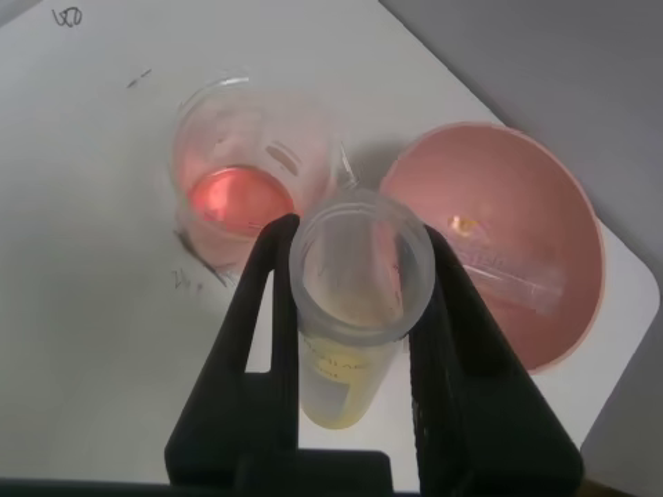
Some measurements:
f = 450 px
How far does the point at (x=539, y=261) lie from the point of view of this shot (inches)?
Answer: 12.1
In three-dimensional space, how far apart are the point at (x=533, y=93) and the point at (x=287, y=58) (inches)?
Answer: 7.2
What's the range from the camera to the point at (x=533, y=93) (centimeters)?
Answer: 33.8
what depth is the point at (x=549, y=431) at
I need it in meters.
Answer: 0.068
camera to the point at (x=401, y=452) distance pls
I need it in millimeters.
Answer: 292
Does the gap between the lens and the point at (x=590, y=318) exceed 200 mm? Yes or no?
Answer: yes
